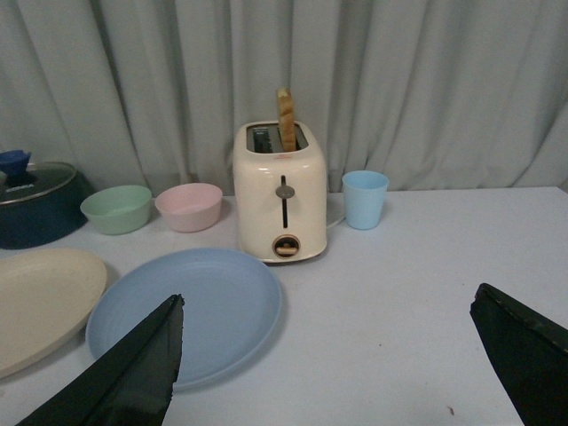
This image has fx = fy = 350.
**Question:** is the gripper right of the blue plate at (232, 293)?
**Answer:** yes

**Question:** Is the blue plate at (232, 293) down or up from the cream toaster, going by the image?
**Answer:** down

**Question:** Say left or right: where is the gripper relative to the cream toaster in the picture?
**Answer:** right

